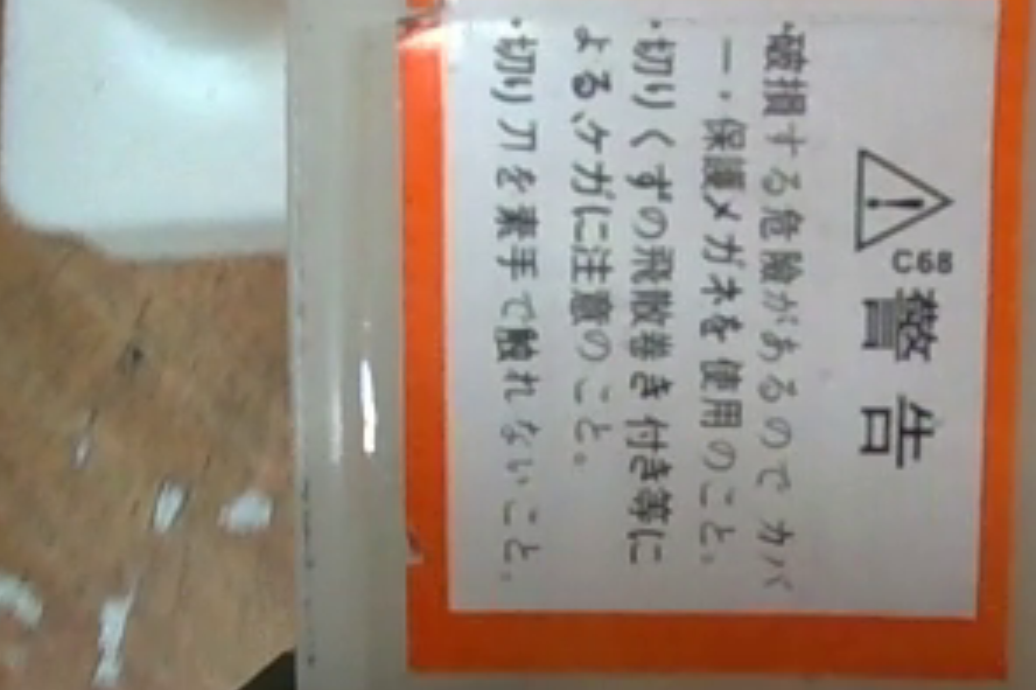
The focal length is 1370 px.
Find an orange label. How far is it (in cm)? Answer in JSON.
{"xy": [719, 173], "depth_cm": 7.3}
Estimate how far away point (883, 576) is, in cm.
7.4
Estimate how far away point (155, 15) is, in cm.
10.5
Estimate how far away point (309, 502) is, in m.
0.075
